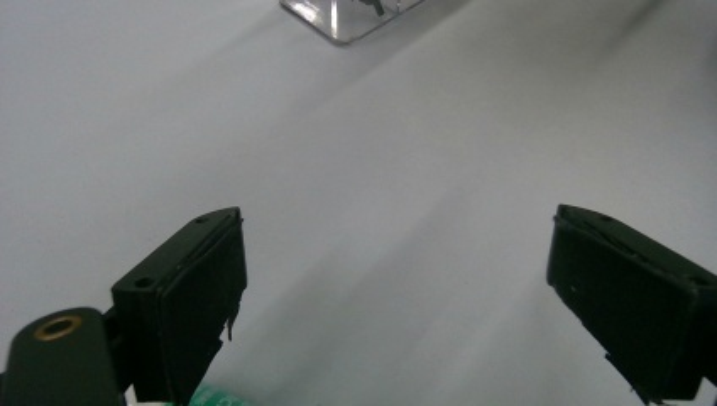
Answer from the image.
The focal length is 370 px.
Compute the depth difference, the spot at <391, 82> minus the spot at <525, 193>. (Unit: mm) Roughly is fine. Return JSON. -> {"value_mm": 31}
is the spot at <621, 202> further away than 200 mm from cam
Return JSON. -> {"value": false}
Tell me how far into the scene the spot at <183, 166> sits, measured from the camera. (Unit: mm) Roughly is fine. Return JSON. -> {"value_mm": 158}
Give me the range from the camera to the spot at <411, 208>. (Unit: mm) Roughly is fine. Return JSON. -> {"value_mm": 151}
Camera distance of the spot at <503, 332> (mm)? Roughly is fine. Return JSON. -> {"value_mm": 128}
How far apart, point to point, are the spot at <621, 202> and the spot at <525, 193> (mm)? Roughly is fine. Return JSON. -> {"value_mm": 41}
camera to the spot at <85, 389> distance pls
(Unit: mm) Roughly is fine. Return JSON. -> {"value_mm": 46}
What is the true 3D distance from the spot at <503, 332> to the spot at <391, 82> (mm)? Roughly is fine. Return JSON. -> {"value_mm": 127}
